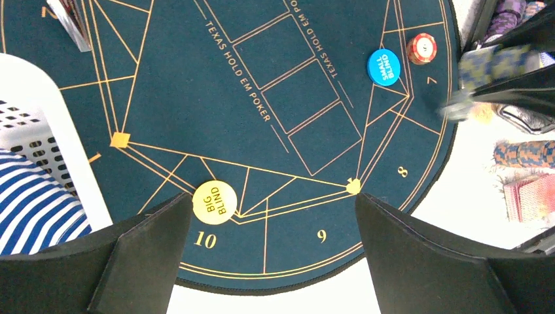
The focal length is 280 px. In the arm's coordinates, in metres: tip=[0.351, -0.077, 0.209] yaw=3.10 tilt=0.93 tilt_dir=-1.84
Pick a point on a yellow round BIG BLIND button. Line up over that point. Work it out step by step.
Yellow round BIG BLIND button: pixel (214, 196)
Spot straight below the gripper: (231, 179)
Error right in the picture ≈ -0.019 m
Error up in the picture ≈ -0.019 m
Picture right, in the arm's axes = (cos(yaw), sin(yaw)) = (cos(3.10), sin(3.10)) = (-0.999, 0.042)
Picture up, in the arm's axes = (-sin(yaw), cos(yaw)) = (-0.042, -0.999)
Move = error right × picture right + error up × picture up = -0.019 × (-0.999, 0.042) + (-0.019) × (-0.042, -0.999) = (0.020, 0.018) m
New position = tip + move = (0.351, -0.077) + (0.020, 0.018) = (0.371, -0.059) m
Length of the move = √(0.020² + 0.018²) = 0.027 m
Already lined up (within 0.02 m)? 0.027 ≥ 0.02, so no
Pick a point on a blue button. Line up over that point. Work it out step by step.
Blue button: pixel (384, 65)
Spot straight below the gripper: (231, 179)
Error right in the picture ≈ 0.206 m
Error up in the picture ≈ 0.154 m
Picture right, in the arm's axes = (cos(yaw), sin(yaw)) = (cos(3.10), sin(3.10)) = (-0.999, 0.042)
Picture up, in the arm's axes = (-sin(yaw), cos(yaw)) = (-0.042, -0.999)
Move = error right × picture right + error up × picture up = 0.206 × (-0.999, 0.042) + 0.154 × (-0.042, -0.999) = (-0.212, -0.145) m
New position = tip + move = (0.351, -0.077) + (-0.212, -0.145) = (0.139, -0.222) m
Length of the move = √((-0.212)² + (-0.145)²) = 0.257 m
Already lined up (within 0.02 m)? 0.257 ≥ 0.02, so no
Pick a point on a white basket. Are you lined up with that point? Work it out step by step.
White basket: pixel (39, 135)
Spot straight below the gripper: (231, 179)
Error right in the picture ≈ -0.190 m
Error up in the picture ≈ 0.046 m
Picture right, in the arm's axes = (cos(yaw), sin(yaw)) = (cos(3.10), sin(3.10)) = (-0.999, 0.042)
Picture up, in the arm's axes = (-sin(yaw), cos(yaw)) = (-0.042, -0.999)
Move = error right × picture right + error up × picture up = -0.190 × (-0.999, 0.042) + 0.046 × (-0.042, -0.999) = (0.188, -0.054) m
New position = tip + move = (0.351, -0.077) + (0.188, -0.054) = (0.539, -0.131) m
Length of the move = √(0.188² + (-0.054)²) = 0.196 m
Lined up (within 0.02 m)? 0.196 ≥ 0.02, so no
